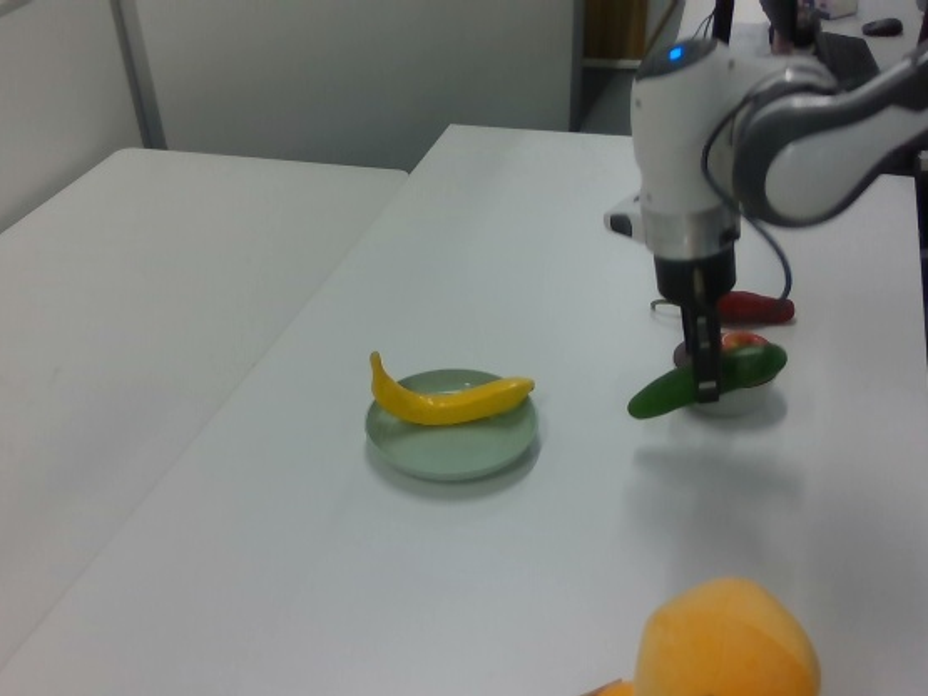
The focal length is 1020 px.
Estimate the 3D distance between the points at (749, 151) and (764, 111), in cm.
4.3
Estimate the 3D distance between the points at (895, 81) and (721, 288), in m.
0.256
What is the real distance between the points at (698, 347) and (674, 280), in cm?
6.8
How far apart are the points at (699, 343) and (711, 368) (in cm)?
4.9
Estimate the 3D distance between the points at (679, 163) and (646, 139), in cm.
3.6
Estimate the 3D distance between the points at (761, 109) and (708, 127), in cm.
5.2
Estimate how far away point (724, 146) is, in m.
0.890
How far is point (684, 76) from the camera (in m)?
0.850
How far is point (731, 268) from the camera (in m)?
0.969
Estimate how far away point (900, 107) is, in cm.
76.5
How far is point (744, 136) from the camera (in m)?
0.827
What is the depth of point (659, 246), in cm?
95.4
